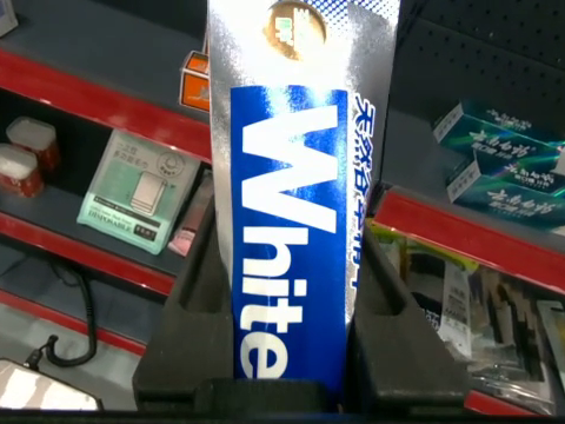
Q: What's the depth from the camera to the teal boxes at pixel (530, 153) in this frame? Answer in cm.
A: 47.5 centimetres
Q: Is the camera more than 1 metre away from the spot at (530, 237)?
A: no
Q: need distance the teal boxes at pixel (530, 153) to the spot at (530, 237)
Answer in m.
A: 0.103 metres
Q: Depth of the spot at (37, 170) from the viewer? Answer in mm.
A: 712 millimetres
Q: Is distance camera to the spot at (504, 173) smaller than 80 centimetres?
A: yes
